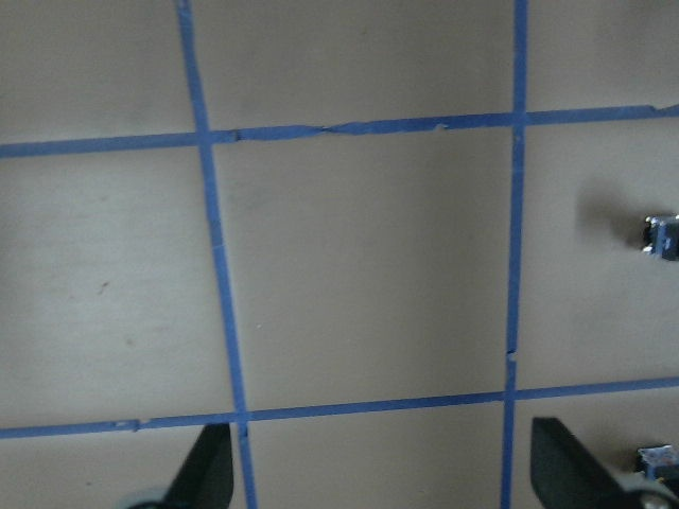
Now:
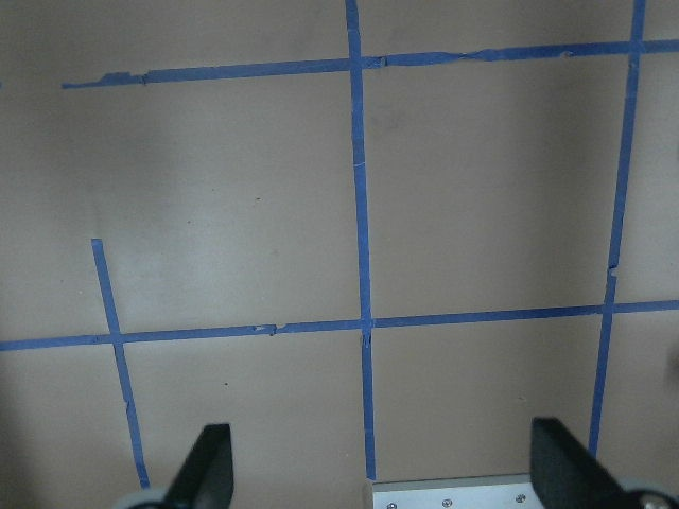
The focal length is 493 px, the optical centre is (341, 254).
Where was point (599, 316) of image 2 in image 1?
[501, 403]
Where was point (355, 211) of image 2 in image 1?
[218, 297]
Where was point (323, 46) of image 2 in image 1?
[164, 119]
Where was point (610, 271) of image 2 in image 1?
[509, 356]
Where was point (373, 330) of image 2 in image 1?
[251, 423]
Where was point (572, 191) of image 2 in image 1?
[459, 272]
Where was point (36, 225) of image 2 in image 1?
out of view
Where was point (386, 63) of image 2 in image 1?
[239, 137]
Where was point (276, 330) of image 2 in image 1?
[140, 425]
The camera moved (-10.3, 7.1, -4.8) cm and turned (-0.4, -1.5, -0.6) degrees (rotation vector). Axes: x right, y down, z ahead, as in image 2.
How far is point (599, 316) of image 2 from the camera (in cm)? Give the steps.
In image 1: (501, 403)
Lens distortion: small
Without the rotation = (501, 403) rotated by (0.4, 1.5, 0.6) degrees = (513, 402)
Disparity in x = 513 - 599 = -86 px
Pixels from centre = 513 - 341 = 172 px
Depth = (focal length × move right - pixels from centre × move ahead) / disparity = (493 × (-10.3) - 172 × (-4.8)) / (-86) = (-5077.9 - (-825.6)) / (-86) = -4252.3 / (-86) = 49.4 cm
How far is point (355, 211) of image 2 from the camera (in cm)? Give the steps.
In image 1: (218, 297)
Lens distortion: small
Without the rotation = (218, 297) rotated by (0.4, 1.5, 0.6) degrees = (231, 292)
Disparity in x = 231 - 355 = -124 px
Pixels from centre = 231 - 341 = -110 px
Depth = (focal length × move right - pixels from centre × move ahead) / disparity = (493 × (-10.3) - (-110) × (-4.8)) / (-124) = (-5077.9 - 528) / (-124) = -5605.9 / (-124) = 45.2 cm
